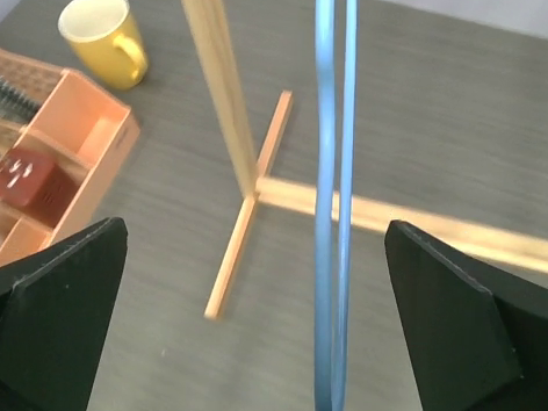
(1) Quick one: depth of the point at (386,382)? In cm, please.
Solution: 41.8 centimeters
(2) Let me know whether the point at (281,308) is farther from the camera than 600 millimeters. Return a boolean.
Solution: false
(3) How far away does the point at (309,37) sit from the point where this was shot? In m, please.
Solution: 0.594 meters
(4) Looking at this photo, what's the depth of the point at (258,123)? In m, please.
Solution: 0.541 meters
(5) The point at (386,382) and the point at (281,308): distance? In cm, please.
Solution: 11.4 centimeters
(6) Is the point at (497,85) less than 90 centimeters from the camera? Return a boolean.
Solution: true
